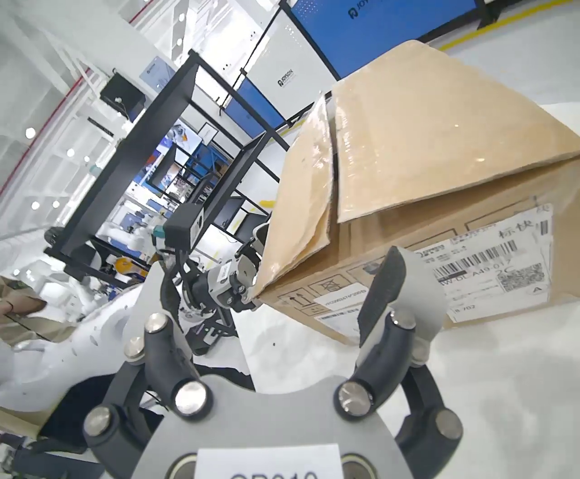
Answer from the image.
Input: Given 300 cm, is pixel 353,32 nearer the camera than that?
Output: Yes
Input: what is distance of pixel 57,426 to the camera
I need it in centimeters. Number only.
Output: 57
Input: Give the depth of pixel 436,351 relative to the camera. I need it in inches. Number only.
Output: 9
